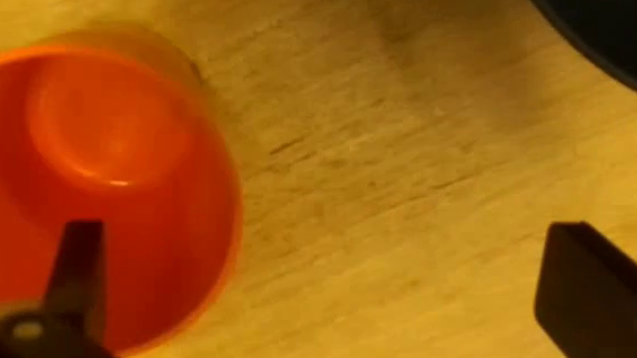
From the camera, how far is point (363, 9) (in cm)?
24.7

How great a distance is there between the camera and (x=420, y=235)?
27.6cm

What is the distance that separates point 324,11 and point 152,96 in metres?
0.058

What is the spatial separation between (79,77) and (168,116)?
3.0cm

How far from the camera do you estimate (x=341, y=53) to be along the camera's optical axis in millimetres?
252

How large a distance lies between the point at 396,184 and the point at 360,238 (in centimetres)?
2.2

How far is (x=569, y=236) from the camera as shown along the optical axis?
160 millimetres

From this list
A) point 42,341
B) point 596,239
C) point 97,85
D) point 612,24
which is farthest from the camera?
point 97,85

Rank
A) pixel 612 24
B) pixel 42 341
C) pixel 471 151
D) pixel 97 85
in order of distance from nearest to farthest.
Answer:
pixel 42 341 → pixel 612 24 → pixel 97 85 → pixel 471 151

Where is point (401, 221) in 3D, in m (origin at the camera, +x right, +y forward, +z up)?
(0.026, 0.274, -0.014)

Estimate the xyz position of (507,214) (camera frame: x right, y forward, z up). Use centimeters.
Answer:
(5.9, 27.6, -1.1)

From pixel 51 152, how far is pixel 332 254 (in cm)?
9.8

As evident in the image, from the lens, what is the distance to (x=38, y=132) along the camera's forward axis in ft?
0.792

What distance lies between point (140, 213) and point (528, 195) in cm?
12.4

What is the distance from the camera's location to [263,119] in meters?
0.256

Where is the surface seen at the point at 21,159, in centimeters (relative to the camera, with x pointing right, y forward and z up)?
(-8.9, 23.4, 0.6)

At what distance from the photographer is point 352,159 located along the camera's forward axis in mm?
264

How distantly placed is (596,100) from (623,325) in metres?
0.135

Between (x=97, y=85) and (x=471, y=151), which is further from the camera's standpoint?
(x=471, y=151)

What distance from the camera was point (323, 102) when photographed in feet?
0.842

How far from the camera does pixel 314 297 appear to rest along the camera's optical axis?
28.1cm

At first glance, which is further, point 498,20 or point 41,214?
point 498,20
